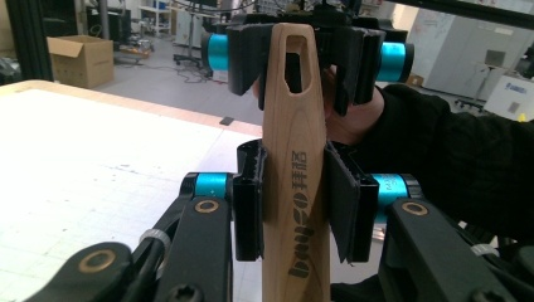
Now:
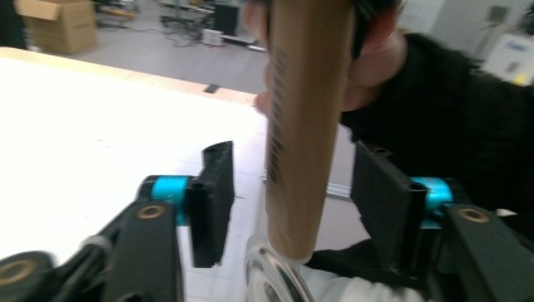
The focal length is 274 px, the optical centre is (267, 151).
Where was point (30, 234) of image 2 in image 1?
[59, 252]
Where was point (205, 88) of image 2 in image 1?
[221, 121]
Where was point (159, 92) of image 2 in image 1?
[177, 123]
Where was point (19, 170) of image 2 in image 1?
[49, 191]
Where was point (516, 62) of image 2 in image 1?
[516, 102]
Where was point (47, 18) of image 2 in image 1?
[71, 55]
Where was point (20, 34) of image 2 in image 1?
[49, 69]
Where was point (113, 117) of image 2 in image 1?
[136, 145]
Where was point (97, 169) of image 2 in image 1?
[121, 192]
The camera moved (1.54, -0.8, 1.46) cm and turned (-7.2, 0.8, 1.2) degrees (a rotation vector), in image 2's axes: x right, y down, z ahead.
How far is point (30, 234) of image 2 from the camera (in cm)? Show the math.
Match in image 1: (59, 252)
Lens distortion: small
Corrected for the turn = (59, 252) rotated by (7.2, -0.8, -1.2) degrees = (63, 219)
Parallax in x = 63 - 30 = 33 px
Pixels from centre = 63 - 267 = -204 px
Depth = (focal length * move right - pixels from centre * move ahead) / parallax = (274 * 1.54 - (-204) * 1.46) / 33 = (421.96 - (-297.84)) / 33 = 719.8 / 33 = 21.8 cm
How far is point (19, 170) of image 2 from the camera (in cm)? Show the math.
Match in image 1: (49, 191)
Lens distortion: small
Corrected for the turn = (49, 191) rotated by (7.2, -0.8, -1.2) degrees = (46, 161)
Parallax in x = 46 - 19 = 27 px
Pixels from centre = 46 - 267 = -221 px
Depth = (focal length * move right - pixels from centre * move ahead) / parallax = (274 * 1.54 - (-221) * 1.46) / 27 = (421.96 - (-322.66)) / 27 = 744.62 / 27 = 27.6 cm
